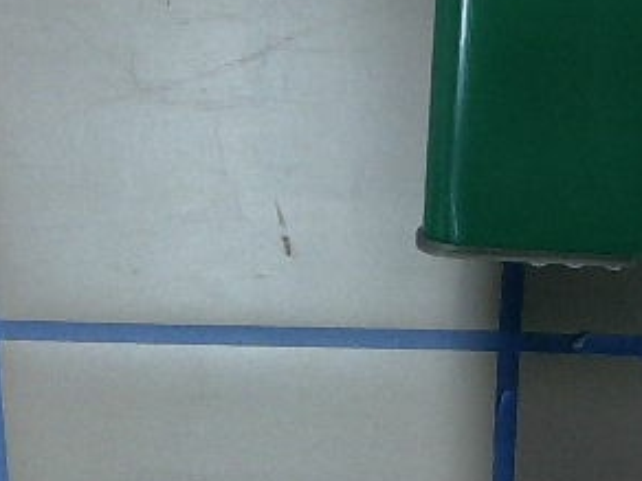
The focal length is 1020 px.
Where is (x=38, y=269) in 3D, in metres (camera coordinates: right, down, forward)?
(-0.127, 0.012, 0.482)

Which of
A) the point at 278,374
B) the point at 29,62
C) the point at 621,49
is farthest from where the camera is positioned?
the point at 278,374

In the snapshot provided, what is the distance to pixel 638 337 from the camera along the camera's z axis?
46.4 cm

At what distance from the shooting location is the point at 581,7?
0.348 m

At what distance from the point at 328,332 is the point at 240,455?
77mm

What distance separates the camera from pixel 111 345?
49.2 cm

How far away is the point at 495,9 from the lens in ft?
1.152

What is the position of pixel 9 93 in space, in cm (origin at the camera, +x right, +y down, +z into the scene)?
(-13.4, -6.5, 45.4)

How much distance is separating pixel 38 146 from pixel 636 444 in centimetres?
30.7

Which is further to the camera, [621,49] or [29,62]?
[29,62]

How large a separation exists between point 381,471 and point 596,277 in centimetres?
14.0

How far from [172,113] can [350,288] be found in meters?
0.112

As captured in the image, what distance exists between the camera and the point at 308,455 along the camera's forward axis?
1.645ft

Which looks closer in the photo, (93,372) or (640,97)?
(640,97)

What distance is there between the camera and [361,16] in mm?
427

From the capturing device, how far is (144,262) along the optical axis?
476 millimetres

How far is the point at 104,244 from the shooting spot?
1.557 feet

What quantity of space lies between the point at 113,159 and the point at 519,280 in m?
0.189

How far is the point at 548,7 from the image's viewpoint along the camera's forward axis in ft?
1.145

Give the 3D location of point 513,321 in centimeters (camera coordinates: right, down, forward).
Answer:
(8.8, 3.7, 46.7)

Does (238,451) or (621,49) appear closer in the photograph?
(621,49)

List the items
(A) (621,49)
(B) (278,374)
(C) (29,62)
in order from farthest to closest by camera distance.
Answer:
(B) (278,374), (C) (29,62), (A) (621,49)
